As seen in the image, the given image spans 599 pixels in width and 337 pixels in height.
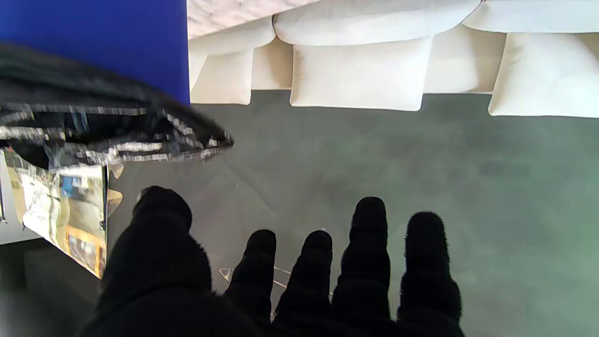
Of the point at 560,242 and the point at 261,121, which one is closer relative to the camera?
the point at 560,242

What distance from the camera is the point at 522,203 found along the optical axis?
448 millimetres

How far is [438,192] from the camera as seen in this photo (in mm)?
511

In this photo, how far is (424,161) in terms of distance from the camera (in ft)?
1.732

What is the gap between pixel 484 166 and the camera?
1.575 feet

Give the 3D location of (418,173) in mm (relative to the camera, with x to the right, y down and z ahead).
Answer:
(258, -11, 530)

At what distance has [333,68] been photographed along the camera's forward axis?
60.3 cm

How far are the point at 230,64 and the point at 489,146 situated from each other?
2.167ft

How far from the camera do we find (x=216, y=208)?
2.558 ft

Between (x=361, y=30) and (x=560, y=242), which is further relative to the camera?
(x=361, y=30)

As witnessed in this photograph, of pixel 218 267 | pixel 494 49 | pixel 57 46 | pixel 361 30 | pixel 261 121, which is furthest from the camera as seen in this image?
pixel 218 267

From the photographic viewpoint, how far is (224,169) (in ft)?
2.480

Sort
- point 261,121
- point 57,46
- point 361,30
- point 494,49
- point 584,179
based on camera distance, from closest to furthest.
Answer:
point 57,46, point 584,179, point 494,49, point 361,30, point 261,121

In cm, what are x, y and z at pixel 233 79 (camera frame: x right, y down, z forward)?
(-17.0, -28.1, 72.1)

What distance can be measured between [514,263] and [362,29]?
21.48 inches

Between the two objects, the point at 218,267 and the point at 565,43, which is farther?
the point at 218,267

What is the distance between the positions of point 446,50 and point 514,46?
0.109 m

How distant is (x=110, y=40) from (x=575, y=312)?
72.7 centimetres

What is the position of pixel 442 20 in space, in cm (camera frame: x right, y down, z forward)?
(28.6, -30.5, 48.7)

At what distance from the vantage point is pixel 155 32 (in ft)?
0.763

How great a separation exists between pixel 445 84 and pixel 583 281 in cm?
40.9

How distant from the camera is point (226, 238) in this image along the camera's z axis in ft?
2.551

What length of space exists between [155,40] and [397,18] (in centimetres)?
49.2
